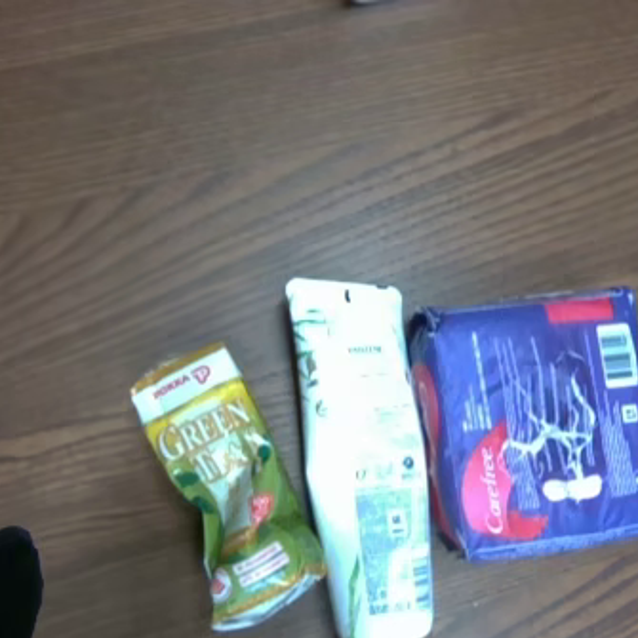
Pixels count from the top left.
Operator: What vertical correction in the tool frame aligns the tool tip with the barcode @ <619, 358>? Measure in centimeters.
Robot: down 7.5 centimeters
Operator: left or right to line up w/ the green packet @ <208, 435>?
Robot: left
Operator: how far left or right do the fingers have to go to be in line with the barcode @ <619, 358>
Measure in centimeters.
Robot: right 13.9 centimeters
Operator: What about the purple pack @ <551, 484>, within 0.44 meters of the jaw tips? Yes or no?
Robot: yes
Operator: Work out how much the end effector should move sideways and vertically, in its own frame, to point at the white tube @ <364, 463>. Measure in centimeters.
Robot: right 0.6 centimeters / down 12.2 centimeters
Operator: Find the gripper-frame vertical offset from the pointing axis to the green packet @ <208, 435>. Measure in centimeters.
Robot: down 9.8 centimeters
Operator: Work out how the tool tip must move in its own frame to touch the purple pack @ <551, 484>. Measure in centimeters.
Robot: right 9.8 centimeters / down 12.3 centimeters / forward 17.2 centimeters
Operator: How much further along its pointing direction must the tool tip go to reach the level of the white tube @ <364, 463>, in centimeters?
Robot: 18.7 centimeters
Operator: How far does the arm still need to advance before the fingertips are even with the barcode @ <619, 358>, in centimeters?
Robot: 21.4 centimeters
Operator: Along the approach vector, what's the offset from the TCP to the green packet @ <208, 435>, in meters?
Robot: 0.178 meters
